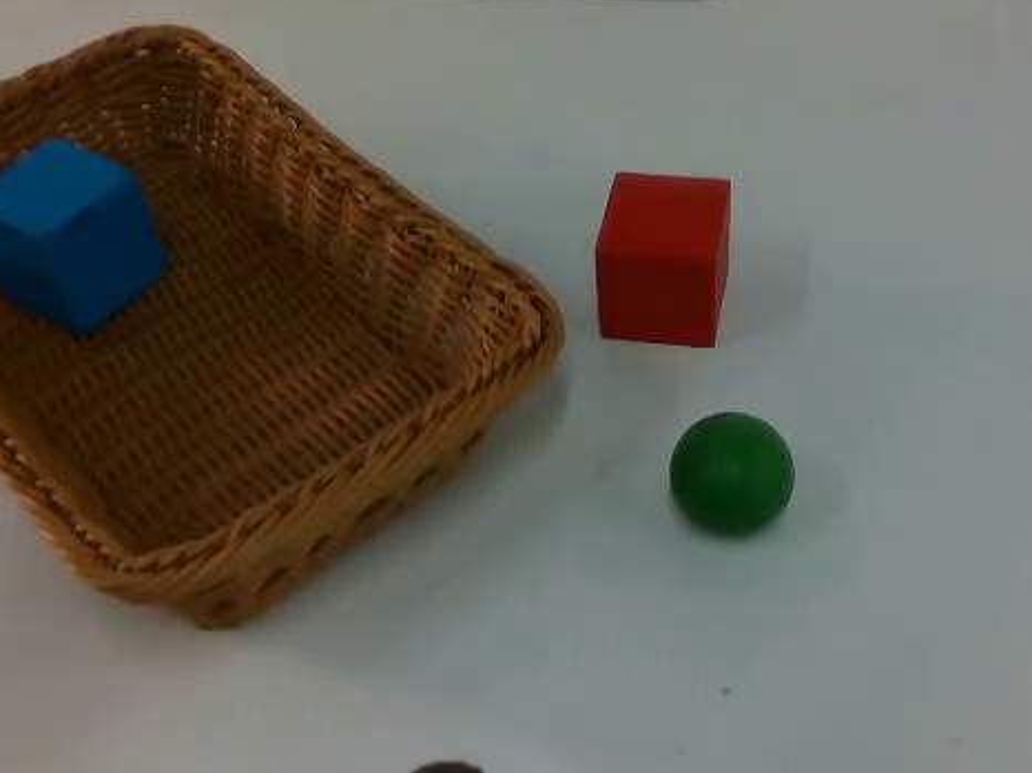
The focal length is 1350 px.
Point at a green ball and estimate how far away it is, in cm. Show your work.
Pixel: (731, 472)
Opposite edges: (669, 475), (793, 475)
Apparent size = 793 − 669 = 124 px
Actual size ≈ 4.2 cm
Depth = focal length × actual size / apparent size = 1350 × 4.2 / 124 = 45.7 cm
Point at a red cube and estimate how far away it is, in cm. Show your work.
Pixel: (661, 255)
Opposite edges: (656, 342), (667, 176)
Apparent size = √((667 − 656)² + (342 − 176)²) = 166 px
Actual size ≈ 6.5 cm
Depth = focal length × actual size / apparent size = 1350 × 6.5 / 166 = 52.9 cm
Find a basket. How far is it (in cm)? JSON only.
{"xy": [506, 297], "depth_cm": 48.2}
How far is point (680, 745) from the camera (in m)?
0.43
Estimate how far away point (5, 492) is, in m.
0.52
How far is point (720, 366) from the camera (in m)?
0.54
